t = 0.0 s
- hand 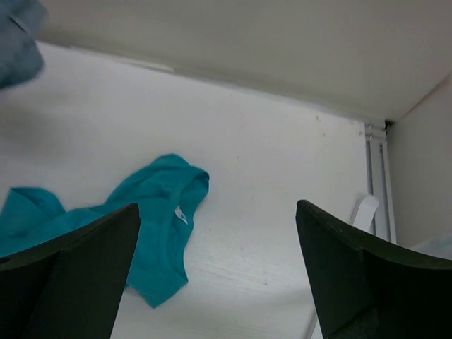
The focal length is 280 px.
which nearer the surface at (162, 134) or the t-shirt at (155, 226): The t-shirt at (155, 226)
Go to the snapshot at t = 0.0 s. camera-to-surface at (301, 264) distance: 45.8 cm
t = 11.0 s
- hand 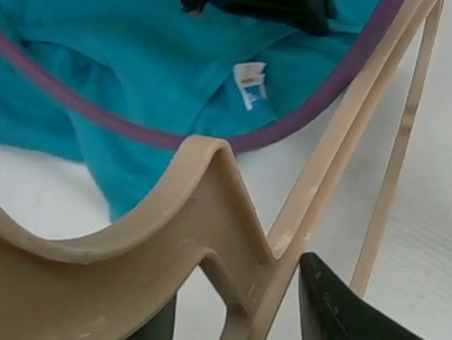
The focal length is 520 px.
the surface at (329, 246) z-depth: 32.7 cm
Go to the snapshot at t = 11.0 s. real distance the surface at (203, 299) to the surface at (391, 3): 22.5 cm
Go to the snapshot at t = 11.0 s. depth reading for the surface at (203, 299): 34.0 cm
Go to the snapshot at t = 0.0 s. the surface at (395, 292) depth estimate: 6.0 cm
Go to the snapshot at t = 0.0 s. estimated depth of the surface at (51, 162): 48.6 cm
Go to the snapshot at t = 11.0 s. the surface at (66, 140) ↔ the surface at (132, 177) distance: 6.2 cm
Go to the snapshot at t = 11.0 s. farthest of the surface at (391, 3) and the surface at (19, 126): The surface at (19, 126)
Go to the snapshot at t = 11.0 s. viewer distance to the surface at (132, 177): 34.8 cm
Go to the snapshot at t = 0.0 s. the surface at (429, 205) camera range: 49.3 cm
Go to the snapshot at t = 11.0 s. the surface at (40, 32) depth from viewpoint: 39.5 cm
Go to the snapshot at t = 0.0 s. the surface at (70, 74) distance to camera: 58.4 cm
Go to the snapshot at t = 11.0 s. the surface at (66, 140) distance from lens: 37.5 cm
